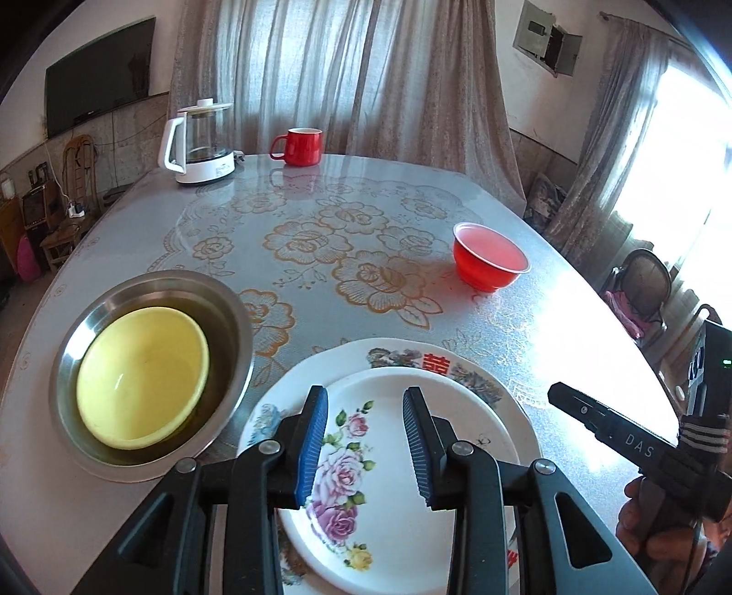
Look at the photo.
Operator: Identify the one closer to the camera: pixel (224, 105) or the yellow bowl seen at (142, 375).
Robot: the yellow bowl seen at (142, 375)
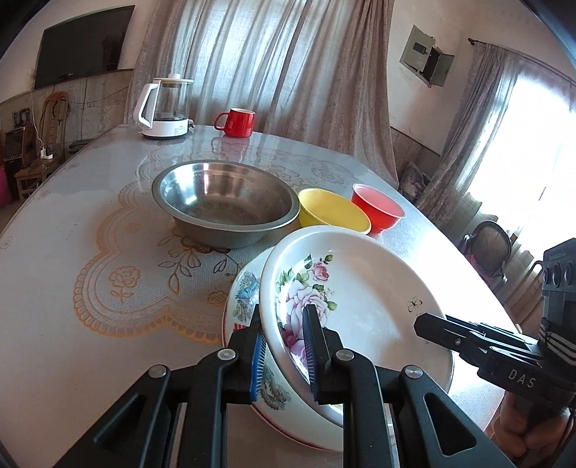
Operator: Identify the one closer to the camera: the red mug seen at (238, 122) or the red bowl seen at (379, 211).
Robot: the red bowl
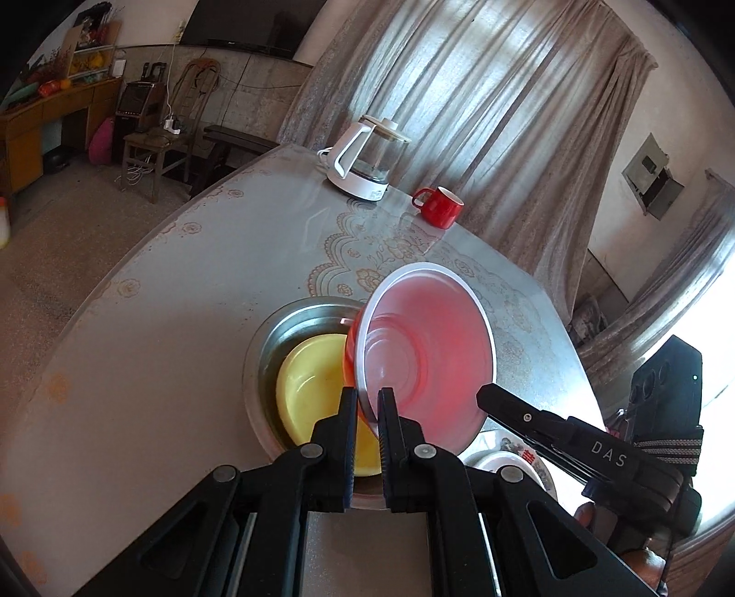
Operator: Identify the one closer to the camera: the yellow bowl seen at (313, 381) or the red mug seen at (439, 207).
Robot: the yellow bowl
